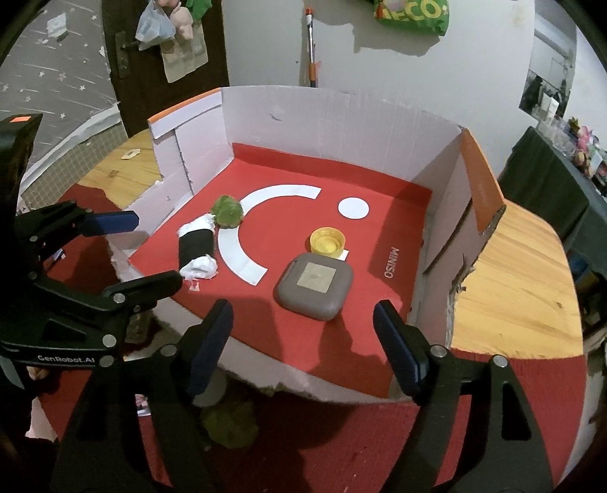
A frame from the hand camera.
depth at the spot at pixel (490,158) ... 90.5 cm.
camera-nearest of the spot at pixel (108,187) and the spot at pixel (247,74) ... The spot at pixel (108,187).
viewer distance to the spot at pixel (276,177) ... 27.8 cm.
